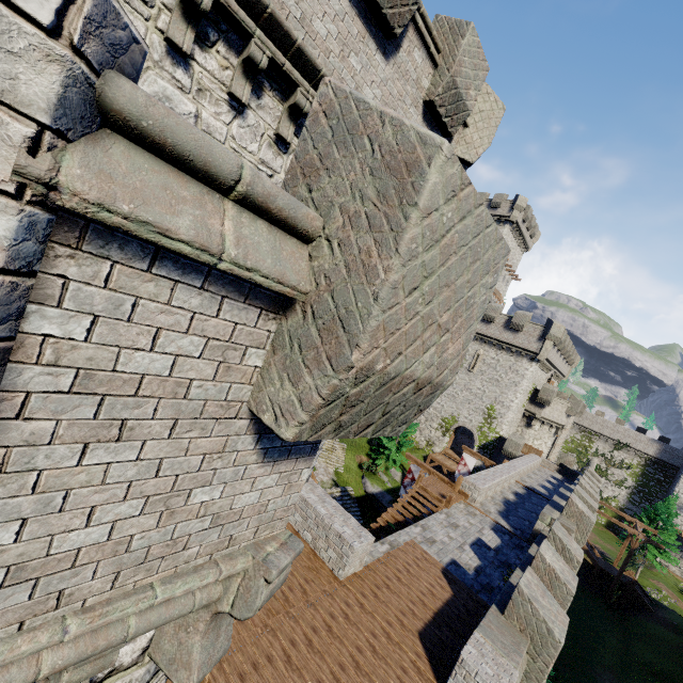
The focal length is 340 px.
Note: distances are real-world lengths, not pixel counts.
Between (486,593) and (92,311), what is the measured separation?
13.9 meters

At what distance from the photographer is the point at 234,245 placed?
5.38 ft

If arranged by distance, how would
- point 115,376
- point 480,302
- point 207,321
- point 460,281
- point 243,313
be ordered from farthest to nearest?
point 480,302
point 460,281
point 243,313
point 207,321
point 115,376

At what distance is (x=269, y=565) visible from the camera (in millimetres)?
2633

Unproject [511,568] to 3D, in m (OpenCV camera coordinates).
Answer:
(6.53, 8.71, 13.11)

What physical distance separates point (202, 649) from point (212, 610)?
0.43 meters

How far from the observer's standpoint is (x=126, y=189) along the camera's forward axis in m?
1.28

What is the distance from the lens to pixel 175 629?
2885 mm

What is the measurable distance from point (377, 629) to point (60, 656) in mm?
8227

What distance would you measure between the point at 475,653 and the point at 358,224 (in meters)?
9.36

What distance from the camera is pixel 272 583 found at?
2.76 meters

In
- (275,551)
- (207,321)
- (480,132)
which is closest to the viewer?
(207,321)

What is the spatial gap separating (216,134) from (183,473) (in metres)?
5.61

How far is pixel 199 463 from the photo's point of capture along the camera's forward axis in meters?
2.10

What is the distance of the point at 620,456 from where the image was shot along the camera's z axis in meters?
56.1

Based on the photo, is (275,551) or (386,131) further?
(275,551)

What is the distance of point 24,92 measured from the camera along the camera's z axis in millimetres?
1016

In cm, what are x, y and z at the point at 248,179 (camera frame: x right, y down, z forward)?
(-45, -79, 166)

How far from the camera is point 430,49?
25.1 ft

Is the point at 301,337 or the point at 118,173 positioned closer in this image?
the point at 118,173

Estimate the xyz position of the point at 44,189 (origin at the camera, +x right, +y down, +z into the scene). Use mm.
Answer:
(-963, -493, 1106)

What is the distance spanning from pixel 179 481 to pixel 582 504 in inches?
803

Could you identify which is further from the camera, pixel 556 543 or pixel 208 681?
pixel 556 543
